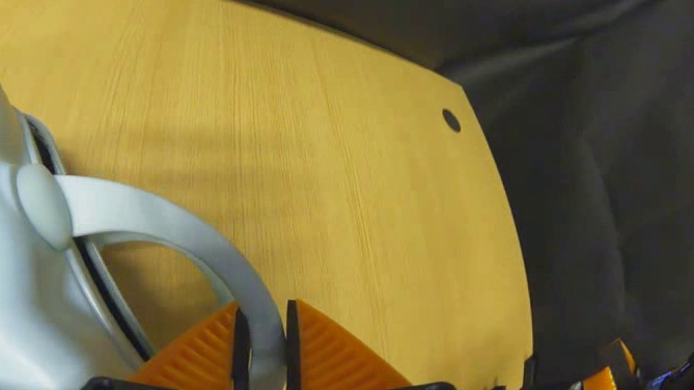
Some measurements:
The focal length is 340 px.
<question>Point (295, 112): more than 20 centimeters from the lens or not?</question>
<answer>yes</answer>
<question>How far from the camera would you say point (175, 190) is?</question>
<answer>approximately 24.7 centimeters</answer>
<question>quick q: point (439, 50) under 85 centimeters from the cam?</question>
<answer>yes</answer>
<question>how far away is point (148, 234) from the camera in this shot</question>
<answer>approximately 11.5 centimeters</answer>
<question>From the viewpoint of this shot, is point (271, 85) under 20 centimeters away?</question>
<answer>no</answer>
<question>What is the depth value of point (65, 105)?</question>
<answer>approximately 20.1 centimeters</answer>
